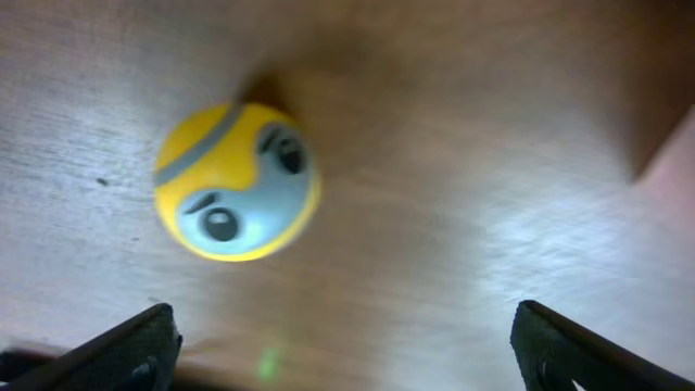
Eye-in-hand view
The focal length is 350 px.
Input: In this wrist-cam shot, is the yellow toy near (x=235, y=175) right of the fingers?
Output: No
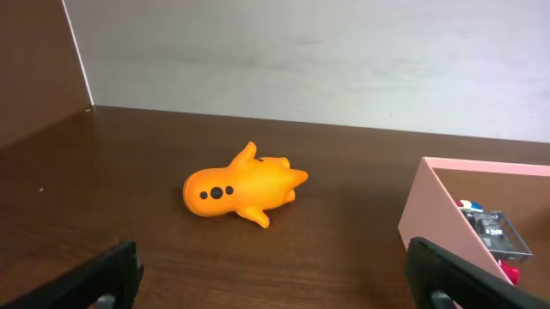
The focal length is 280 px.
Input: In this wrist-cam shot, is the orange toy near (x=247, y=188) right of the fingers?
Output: No
